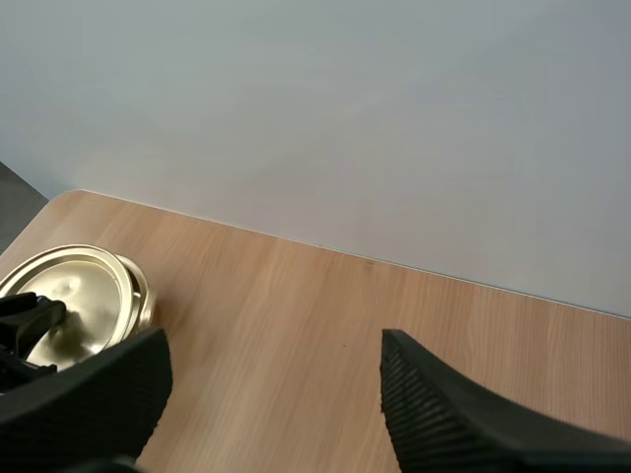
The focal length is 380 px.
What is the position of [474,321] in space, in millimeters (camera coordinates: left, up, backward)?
(-182, -95, -441)

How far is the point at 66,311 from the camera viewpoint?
416mm

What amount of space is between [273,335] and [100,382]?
394mm

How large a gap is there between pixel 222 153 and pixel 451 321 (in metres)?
0.323

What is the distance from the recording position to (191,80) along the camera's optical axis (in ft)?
1.111

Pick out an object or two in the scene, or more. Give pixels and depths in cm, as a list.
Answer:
- pot [80,301]: 43.2 cm

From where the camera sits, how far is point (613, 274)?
36.7cm

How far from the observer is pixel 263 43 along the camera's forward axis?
28.3 centimetres

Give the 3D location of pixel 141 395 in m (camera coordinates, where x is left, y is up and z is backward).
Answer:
(0.045, -0.040, -0.097)

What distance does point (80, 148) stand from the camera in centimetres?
52.1

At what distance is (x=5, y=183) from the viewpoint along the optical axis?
66.12 inches

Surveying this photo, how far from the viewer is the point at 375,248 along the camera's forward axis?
0.481m

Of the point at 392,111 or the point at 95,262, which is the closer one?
the point at 392,111

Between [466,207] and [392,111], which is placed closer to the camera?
[392,111]

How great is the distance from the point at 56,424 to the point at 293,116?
0.994 feet

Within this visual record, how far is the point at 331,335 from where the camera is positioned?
455mm

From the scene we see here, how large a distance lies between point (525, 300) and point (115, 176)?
22.86 inches

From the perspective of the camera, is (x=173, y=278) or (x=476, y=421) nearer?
(x=476, y=421)
